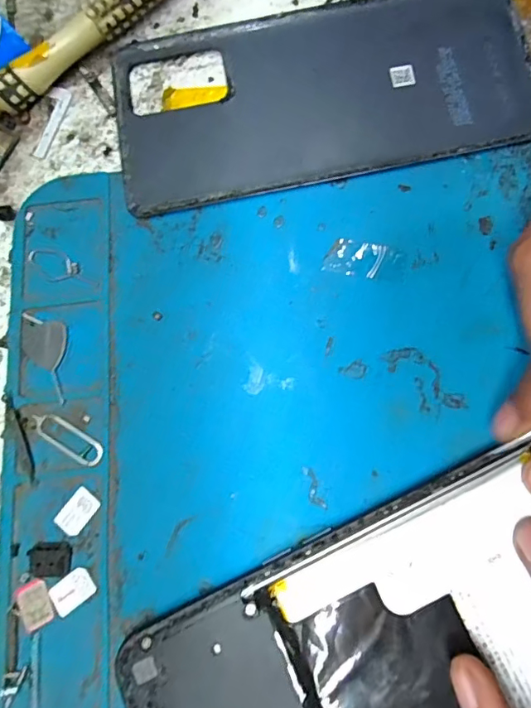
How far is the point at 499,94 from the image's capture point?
149 mm

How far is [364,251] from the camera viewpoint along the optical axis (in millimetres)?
157

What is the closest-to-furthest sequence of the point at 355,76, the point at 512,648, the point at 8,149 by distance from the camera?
the point at 512,648 → the point at 355,76 → the point at 8,149

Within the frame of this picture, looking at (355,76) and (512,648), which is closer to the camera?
(512,648)

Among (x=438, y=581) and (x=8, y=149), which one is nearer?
(x=438, y=581)

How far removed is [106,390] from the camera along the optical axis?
0.553 ft

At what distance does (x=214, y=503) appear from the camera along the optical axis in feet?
0.525

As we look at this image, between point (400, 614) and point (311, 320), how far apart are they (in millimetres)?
87

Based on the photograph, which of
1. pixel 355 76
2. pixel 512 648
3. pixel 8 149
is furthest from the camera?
pixel 8 149

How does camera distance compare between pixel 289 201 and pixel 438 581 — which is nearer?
pixel 438 581

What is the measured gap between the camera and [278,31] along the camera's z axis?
0.535 ft

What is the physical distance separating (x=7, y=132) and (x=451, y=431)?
192 millimetres

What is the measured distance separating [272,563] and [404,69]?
0.171 meters

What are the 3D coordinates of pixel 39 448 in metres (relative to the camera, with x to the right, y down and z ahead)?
(-0.069, 0.027, 0.170)

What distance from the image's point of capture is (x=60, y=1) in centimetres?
18.5

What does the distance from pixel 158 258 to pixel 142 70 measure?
0.254 feet

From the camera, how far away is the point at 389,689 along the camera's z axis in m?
0.141

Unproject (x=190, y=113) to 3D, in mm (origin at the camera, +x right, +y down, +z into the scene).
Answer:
(-28, -90, 170)

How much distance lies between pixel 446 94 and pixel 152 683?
0.674ft

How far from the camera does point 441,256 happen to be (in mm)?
152

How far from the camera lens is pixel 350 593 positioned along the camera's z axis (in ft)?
0.475

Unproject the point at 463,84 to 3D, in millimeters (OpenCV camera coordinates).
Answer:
(72, -99, 151)

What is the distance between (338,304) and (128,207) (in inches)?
3.24
